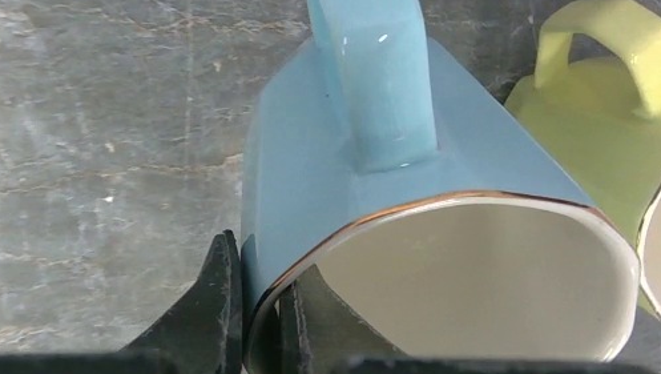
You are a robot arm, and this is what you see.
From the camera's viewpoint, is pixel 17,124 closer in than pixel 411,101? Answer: Nope.
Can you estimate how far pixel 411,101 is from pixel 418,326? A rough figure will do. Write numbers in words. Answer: Eight centimetres.
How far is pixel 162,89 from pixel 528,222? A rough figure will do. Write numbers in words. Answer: Sixteen centimetres.
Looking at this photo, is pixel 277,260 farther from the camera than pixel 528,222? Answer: Nope.
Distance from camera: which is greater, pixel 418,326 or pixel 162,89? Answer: Pixel 162,89.
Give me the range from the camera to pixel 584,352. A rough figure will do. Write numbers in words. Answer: Fourteen centimetres.
